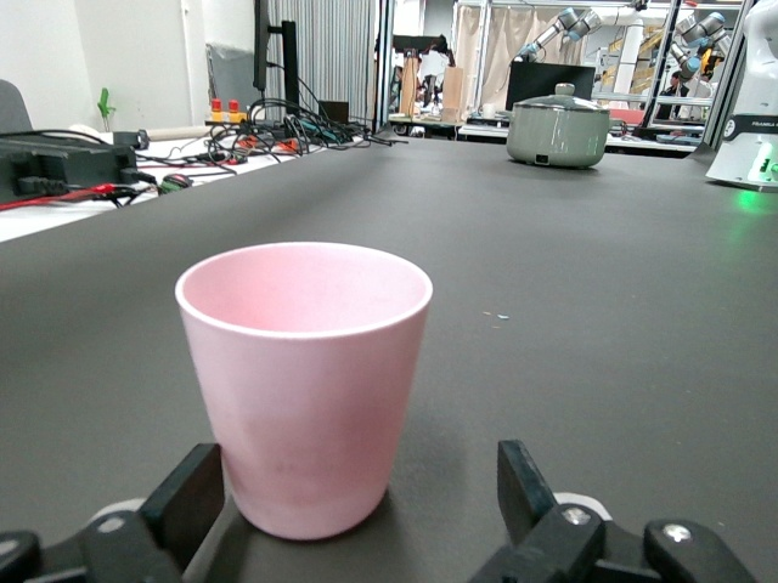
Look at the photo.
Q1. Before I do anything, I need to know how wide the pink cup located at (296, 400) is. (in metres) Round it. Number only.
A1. 0.06

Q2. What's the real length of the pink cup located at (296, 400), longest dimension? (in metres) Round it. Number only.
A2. 0.10

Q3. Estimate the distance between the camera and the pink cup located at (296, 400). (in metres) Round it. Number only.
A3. 0.12

